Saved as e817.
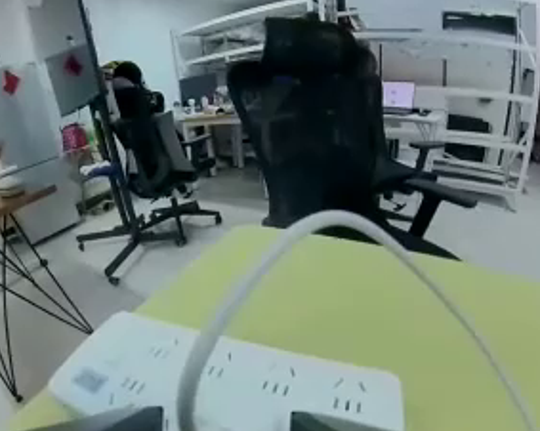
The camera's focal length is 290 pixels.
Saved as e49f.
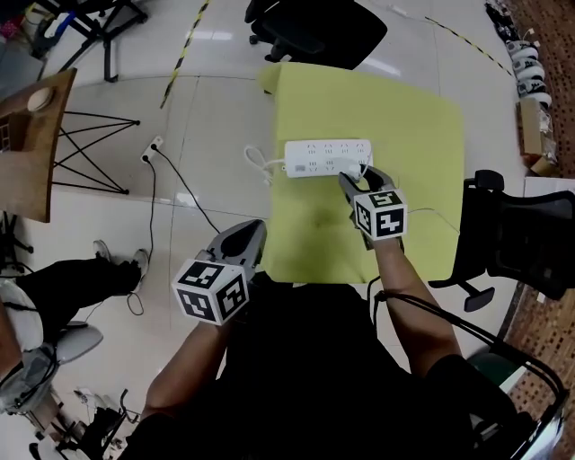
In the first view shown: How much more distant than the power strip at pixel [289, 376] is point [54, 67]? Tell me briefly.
124.6 cm.
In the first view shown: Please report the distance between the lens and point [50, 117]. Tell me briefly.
198.2 cm or so.
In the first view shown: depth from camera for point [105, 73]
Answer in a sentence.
Its depth is about 139.4 cm.
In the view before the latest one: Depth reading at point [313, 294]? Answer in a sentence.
It's 27.0 cm away.
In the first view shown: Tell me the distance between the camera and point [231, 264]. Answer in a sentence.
It's about 32.3 cm away.
